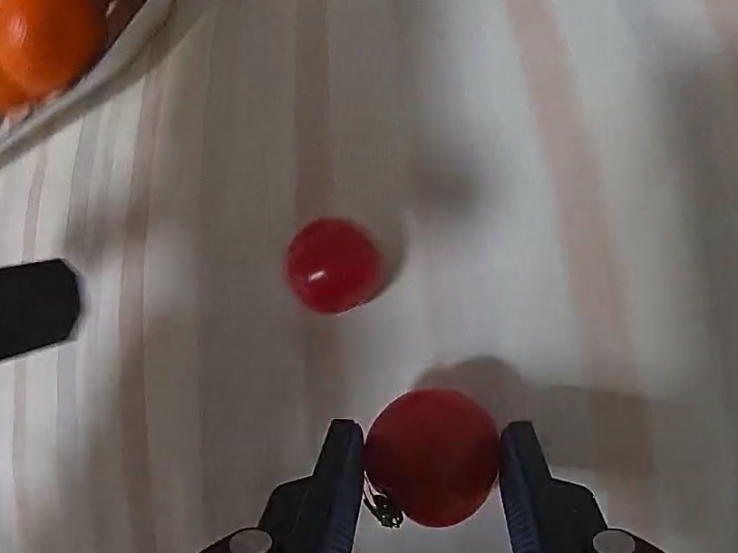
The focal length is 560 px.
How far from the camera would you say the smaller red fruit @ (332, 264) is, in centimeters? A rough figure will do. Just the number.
16
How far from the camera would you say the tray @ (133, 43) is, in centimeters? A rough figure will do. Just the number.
22
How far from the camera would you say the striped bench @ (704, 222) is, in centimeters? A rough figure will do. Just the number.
14
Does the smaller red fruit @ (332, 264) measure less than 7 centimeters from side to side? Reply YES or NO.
YES
